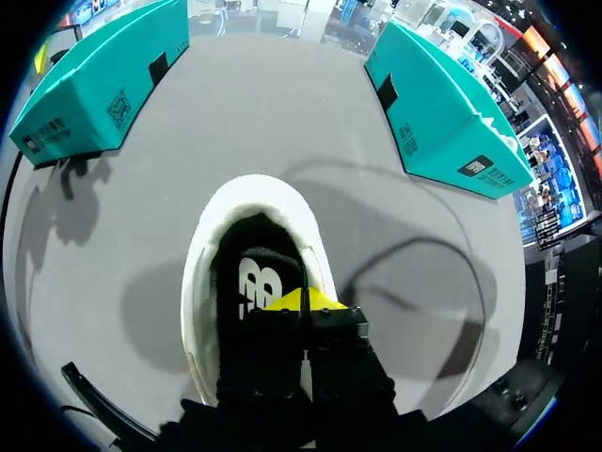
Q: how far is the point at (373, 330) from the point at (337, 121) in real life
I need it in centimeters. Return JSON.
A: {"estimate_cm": 26.8}
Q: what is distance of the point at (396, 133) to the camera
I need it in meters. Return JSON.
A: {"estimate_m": 0.268}
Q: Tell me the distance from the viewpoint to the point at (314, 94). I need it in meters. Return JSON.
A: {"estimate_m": 0.264}
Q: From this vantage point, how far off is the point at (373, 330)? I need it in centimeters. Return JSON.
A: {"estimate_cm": 18.0}
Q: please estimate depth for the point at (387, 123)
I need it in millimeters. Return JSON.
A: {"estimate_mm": 283}
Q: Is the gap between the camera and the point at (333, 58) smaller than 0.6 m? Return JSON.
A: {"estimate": true}
